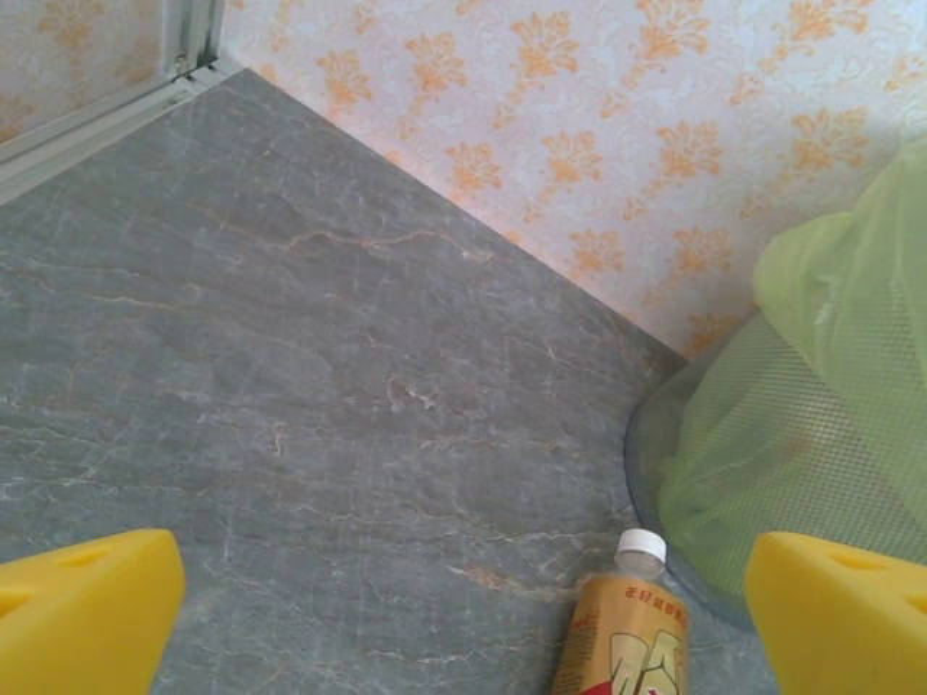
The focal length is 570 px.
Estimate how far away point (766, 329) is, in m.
0.368
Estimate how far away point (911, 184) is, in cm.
28.7
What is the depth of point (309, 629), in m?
0.301
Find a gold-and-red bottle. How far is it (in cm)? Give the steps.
Pixel: (626, 647)
Opposite edges: (574, 611), (685, 611)
Span in the image = 685 - 574 = 111 px
Actual span ~ 6.4 cm
Distance = focal length * actual span / span in the image = 570 * 6.4 / 111 = 32.9 cm
